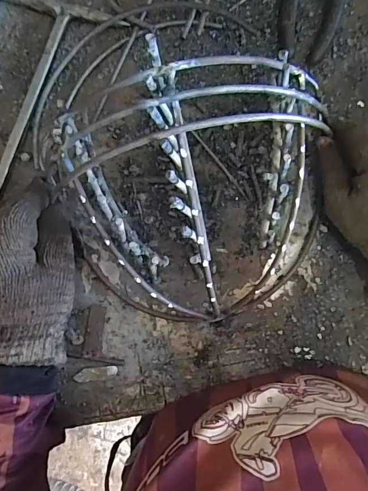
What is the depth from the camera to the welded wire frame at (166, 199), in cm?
32.0
